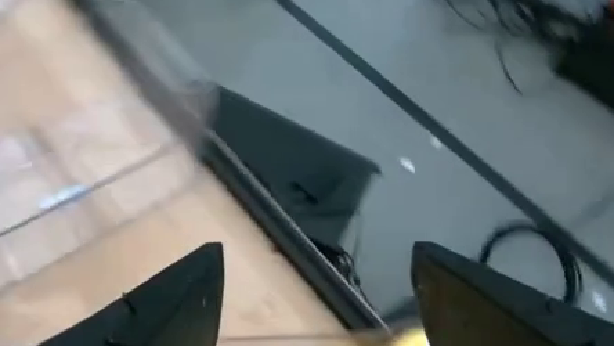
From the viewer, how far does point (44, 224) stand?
376mm

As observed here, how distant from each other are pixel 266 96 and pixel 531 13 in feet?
4.83

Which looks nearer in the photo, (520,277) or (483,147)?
(520,277)

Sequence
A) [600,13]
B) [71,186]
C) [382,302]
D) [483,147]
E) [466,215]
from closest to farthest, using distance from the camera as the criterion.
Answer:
[71,186]
[382,302]
[466,215]
[483,147]
[600,13]

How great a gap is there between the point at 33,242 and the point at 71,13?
31.5 cm

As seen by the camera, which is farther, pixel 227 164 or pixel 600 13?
pixel 600 13

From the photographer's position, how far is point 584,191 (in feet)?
5.48

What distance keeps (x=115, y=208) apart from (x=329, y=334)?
0.22 meters

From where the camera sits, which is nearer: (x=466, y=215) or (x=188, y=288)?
(x=188, y=288)

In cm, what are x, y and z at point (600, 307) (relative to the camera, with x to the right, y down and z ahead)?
(88.4, 40.8, 140.1)

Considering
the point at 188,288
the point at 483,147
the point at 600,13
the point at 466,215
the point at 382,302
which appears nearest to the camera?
the point at 188,288

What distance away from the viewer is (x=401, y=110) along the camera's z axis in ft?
5.79

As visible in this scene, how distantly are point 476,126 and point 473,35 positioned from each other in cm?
59.7

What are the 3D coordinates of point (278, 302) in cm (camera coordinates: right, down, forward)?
(-2.5, 11.0, 37.7)

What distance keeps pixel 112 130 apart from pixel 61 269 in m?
0.15

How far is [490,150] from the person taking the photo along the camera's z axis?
1.72m

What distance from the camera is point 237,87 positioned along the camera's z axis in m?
1.69

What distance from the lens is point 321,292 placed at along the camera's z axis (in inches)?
15.09

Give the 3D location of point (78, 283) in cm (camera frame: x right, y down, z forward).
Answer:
(-19.0, 9.1, 35.3)

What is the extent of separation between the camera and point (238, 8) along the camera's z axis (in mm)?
1975

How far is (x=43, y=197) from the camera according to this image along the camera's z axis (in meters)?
0.39

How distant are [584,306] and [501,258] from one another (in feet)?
1.02

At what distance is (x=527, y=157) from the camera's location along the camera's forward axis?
1.73 meters
